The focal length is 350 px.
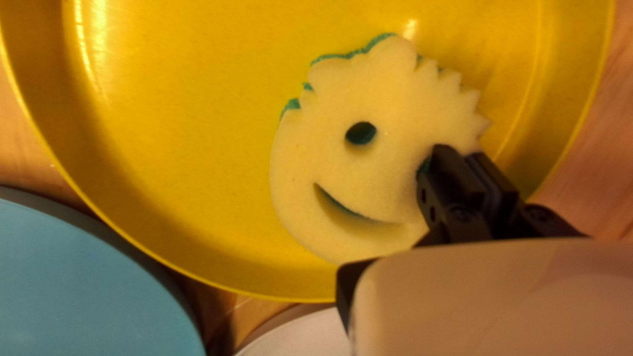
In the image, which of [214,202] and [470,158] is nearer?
[470,158]

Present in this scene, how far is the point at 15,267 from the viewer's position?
0.209 m

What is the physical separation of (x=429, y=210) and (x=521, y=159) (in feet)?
0.277

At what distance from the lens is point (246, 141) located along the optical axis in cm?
18.3

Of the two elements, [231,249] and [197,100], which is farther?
[231,249]

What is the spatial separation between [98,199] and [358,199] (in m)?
0.127

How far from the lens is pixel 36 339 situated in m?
0.236

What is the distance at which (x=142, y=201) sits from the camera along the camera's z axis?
0.190m

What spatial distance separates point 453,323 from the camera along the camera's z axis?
0.063 meters

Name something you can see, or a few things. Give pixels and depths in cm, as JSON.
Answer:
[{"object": "working sponge", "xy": [396, 165], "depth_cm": 15.1}]

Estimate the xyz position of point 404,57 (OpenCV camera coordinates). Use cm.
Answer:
(3.6, -4.6, 13.6)

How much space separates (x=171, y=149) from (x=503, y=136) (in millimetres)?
176

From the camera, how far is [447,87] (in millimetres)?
140

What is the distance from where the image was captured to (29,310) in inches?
8.83

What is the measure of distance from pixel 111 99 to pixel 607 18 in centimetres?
22.2

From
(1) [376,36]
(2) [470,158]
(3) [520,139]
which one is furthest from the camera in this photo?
(3) [520,139]

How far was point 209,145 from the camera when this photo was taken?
0.182m

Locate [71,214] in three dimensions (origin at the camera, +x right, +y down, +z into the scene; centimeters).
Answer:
(-12.6, 2.0, 18.3)
